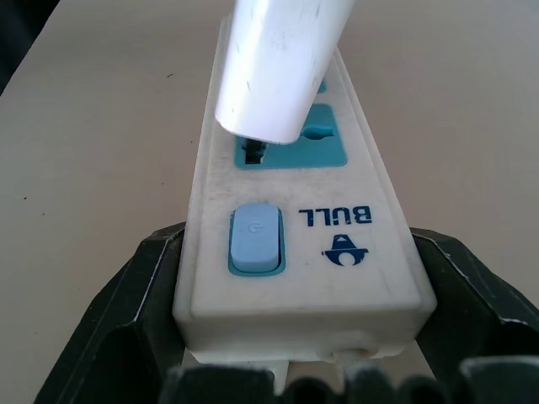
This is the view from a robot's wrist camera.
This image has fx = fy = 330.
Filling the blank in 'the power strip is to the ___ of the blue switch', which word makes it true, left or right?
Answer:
Right
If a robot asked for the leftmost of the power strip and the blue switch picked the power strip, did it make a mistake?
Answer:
Yes
